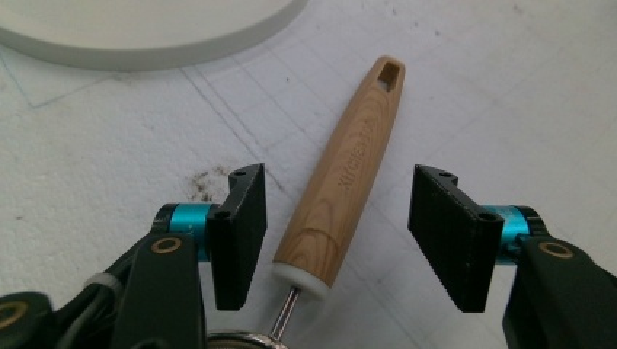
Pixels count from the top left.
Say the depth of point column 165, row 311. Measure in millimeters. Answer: Approx. 49 mm.
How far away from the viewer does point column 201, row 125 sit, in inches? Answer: Approx. 5.7 in.
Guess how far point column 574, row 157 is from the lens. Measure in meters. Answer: Approx. 0.160 m.
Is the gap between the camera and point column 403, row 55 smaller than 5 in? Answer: No.
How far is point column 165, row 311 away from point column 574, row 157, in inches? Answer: Approx. 7.7 in.
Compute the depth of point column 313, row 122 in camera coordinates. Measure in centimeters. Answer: Approx. 15.3 cm.
